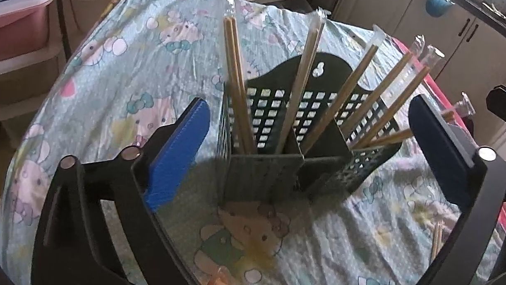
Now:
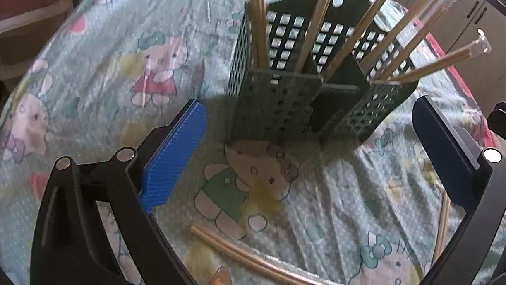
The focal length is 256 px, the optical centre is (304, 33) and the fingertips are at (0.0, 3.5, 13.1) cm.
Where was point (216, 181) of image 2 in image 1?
[212, 241]
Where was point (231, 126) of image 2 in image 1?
[222, 190]
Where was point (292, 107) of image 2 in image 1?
[278, 177]
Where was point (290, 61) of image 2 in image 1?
[272, 134]
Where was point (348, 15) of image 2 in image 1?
[329, 83]
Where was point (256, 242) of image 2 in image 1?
out of view
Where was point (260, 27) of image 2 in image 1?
[240, 104]
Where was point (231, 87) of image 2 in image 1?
[219, 150]
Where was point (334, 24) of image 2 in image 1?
[316, 92]
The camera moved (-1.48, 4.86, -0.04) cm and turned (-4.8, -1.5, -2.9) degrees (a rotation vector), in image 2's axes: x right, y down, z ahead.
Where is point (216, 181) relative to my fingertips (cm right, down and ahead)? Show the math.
In image 1: (212, 241)
Lens distortion: too large to triangulate
Depth ≈ 19.4 cm
Right of the camera ≈ -8.0 cm
Down from the camera ≈ 13.4 cm
From the fingertips = (right, down, depth) − fingertips = (-8.0, 13.4, 19.4) − (0.0, 3.5, 13.1) = (-8.0, 9.9, 6.3) cm
Would closing now pinch that exact spot? no
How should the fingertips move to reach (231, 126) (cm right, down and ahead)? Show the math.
In image 1: (222, 190)
Lens distortion: too large to triangulate
Depth ≈ 22.2 cm
Right of the camera ≈ -6.9 cm
Down from the camera ≈ 8.7 cm
From the fingertips = (right, down, depth) − fingertips = (-6.9, 8.7, 22.2) − (0.0, 3.5, 13.1) = (-6.9, 5.2, 9.1) cm
Would closing now pinch that exact spot? no
